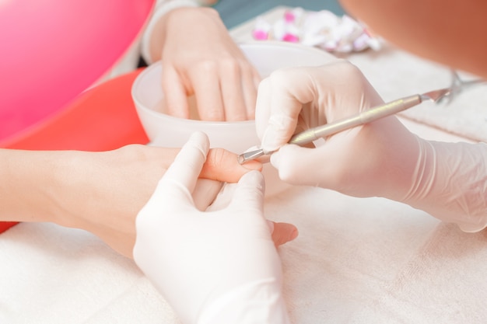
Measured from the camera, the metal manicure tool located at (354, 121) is 43.1 centimeters away.
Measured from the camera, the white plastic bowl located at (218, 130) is 49.2 centimeters away.
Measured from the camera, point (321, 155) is 44.3 centimeters away.
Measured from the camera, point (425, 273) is 47.9 centimeters away.
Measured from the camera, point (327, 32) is 73.1 centimeters away.
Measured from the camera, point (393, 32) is 33.0 centimeters away.
